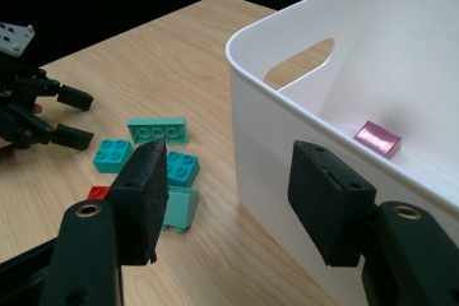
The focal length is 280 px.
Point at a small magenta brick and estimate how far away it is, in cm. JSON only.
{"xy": [378, 138], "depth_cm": 25.4}
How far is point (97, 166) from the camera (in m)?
0.291
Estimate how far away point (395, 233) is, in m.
0.060
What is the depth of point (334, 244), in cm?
7.5
